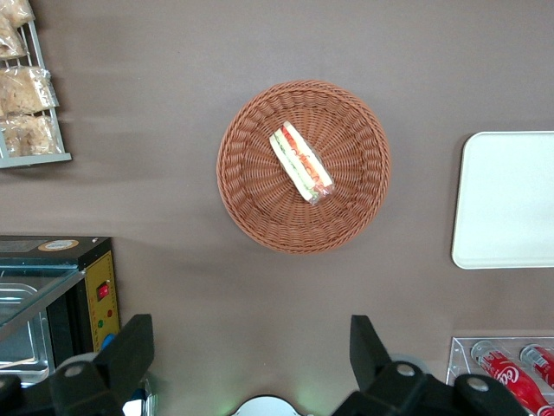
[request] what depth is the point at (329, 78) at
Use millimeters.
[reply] The point at (329, 78) sits about 584 millimeters away.
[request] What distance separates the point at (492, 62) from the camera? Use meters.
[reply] Roughly 0.58 meters.
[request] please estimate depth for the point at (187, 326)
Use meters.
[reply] It's roughly 0.69 meters from the lens.
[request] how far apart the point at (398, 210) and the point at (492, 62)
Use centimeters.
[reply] They're about 30 centimeters apart.
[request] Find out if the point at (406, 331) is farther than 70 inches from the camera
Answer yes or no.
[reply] no
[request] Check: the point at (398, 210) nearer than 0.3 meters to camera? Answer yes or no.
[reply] no
